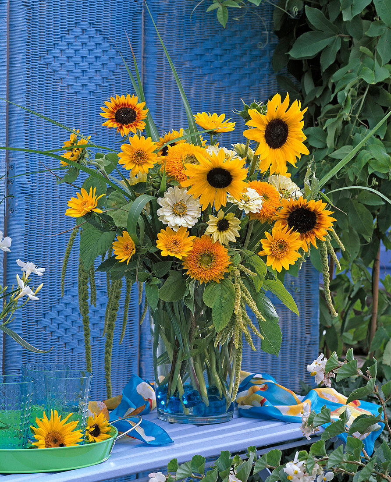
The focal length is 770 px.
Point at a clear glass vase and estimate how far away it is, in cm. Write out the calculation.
Position in the image: (191, 366)
Edge pixels: (174, 302), (204, 423)
Size in pixels = √((204 - 174)² + (423 - 302)²) = 125 px
Real size ≈ 22.0 cm
Depth = focal length × real size / size in pixels = 770 × 22.0 / 125 = 135.5 cm
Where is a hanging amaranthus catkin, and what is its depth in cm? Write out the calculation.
Position in the image: (111, 330)
Edge pixels: (107, 398), (115, 280)
Size in pixels = √((115 - 107)² + (398 - 280)²) = 118 px
Real size ≈ 20.8 cm
Depth = focal length × real size / size in pixels = 770 × 20.8 / 118 = 135.7 cm
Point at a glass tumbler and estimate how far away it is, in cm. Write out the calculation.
Position in the image: (69, 394)
Edge pixels: (60, 370), (82, 430)
Size in pixels = √((82 - 60)² + (430 - 370)²) = 64 px
Real size ≈ 10.4 cm
Depth = focal length × real size / size in pixels = 770 × 10.4 / 64 = 125.1 cm
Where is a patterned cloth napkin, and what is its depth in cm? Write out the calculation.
Position in the image: (247, 402)
Edge pixels: (88, 407), (378, 407)
Size in pixels = 378 - 88 = 290 px
Real size ≈ 55.3 cm
Depth = focal length × real size / size in pixels = 770 × 55.3 / 290 = 146.8 cm
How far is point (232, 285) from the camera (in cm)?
124.4
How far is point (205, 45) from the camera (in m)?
1.866
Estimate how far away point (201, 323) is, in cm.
132.8
